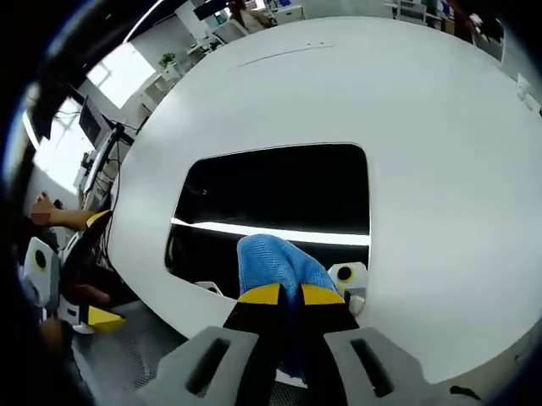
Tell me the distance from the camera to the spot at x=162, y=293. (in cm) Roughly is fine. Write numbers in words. seventeen centimetres
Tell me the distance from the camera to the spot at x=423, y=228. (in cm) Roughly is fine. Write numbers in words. eleven centimetres
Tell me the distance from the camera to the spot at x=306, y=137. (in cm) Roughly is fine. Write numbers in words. eighteen centimetres
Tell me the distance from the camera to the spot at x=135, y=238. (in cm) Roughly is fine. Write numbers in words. twenty-four centimetres
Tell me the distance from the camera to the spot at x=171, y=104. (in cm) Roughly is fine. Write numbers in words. forty-four centimetres
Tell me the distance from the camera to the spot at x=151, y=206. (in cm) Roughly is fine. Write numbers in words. twenty-four centimetres
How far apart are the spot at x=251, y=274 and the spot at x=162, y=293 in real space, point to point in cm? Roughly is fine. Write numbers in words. sixteen centimetres
